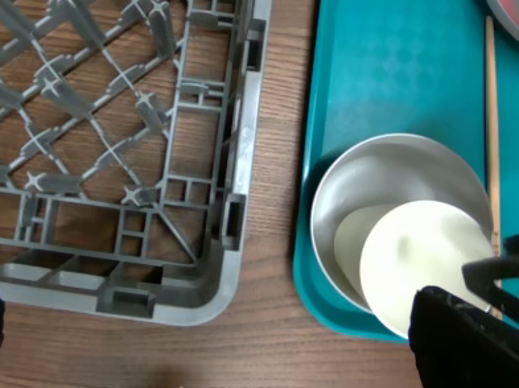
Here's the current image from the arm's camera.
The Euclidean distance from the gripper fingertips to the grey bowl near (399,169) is 25.7 centimetres.
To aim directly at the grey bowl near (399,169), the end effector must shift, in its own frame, down.
